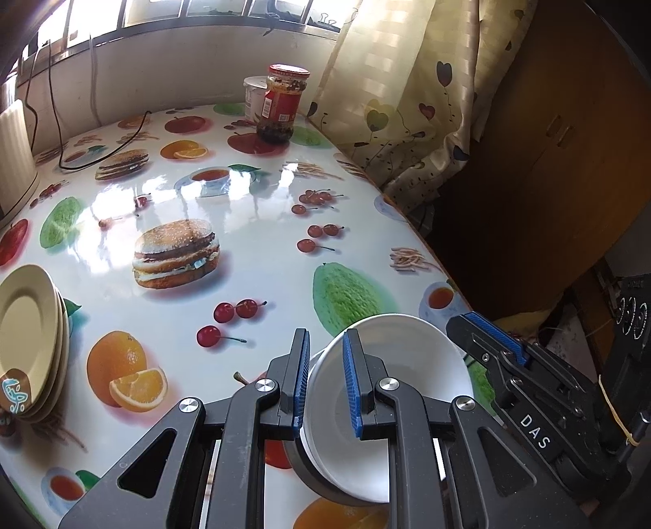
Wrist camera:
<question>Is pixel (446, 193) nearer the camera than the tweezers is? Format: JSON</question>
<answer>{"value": null}</answer>
<question>Which object lies further away from the lens, pixel (259, 211) or pixel (302, 407)? Format: JSON</question>
<answer>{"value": "pixel (259, 211)"}</answer>
<question>how far apart pixel (443, 381) and the table seen at (252, 204)
Measure in mm. Format: JSON</question>
<answer>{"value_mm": 267}</answer>
<question>Is a white tub visible? Format: JSON</question>
<answer>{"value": true}</answer>
<question>Let me know whether pixel (160, 101) is farther from the camera than 300 millimetres. Format: JSON</question>
<answer>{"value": true}</answer>
<question>Give me the depth of the red-lidded jar. Measure in mm. Format: JSON</question>
<answer>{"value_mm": 325}</answer>
